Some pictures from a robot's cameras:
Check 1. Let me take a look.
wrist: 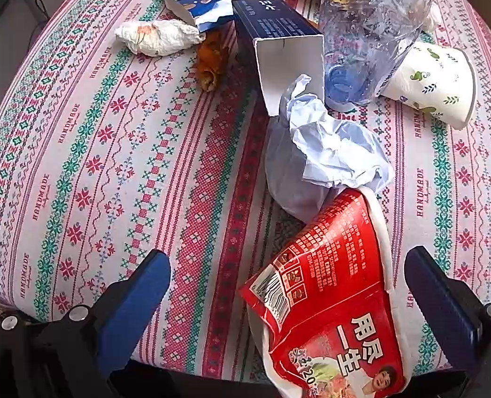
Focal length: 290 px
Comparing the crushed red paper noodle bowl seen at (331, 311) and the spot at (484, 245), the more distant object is the spot at (484, 245).
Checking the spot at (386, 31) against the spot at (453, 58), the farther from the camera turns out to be the spot at (453, 58).
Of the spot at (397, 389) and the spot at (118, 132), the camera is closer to the spot at (397, 389).
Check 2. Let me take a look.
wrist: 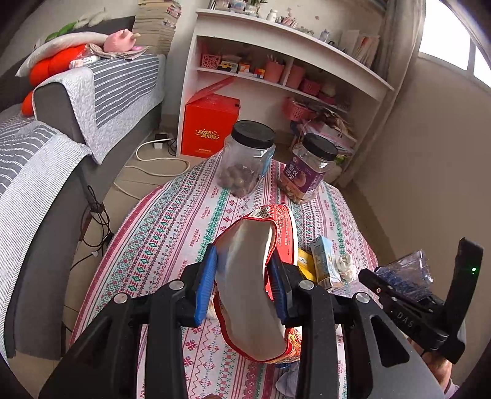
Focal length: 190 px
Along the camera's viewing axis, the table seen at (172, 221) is 355 mm out.
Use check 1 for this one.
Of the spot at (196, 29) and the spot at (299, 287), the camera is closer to the spot at (299, 287).
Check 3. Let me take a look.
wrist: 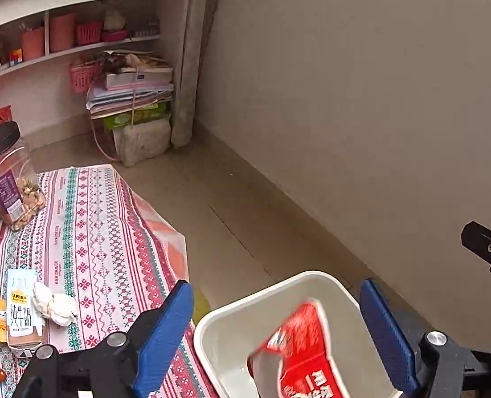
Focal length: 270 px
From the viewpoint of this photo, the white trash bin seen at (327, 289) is 372 mm away.
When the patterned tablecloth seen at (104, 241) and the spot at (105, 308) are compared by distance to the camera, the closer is the spot at (105, 308).
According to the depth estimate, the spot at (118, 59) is 793 mm from the camera.
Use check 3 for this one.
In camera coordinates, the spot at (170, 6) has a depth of 813 mm.
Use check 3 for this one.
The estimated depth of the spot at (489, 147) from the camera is 322 mm.
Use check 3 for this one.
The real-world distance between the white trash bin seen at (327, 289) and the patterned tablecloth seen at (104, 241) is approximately 341 mm.
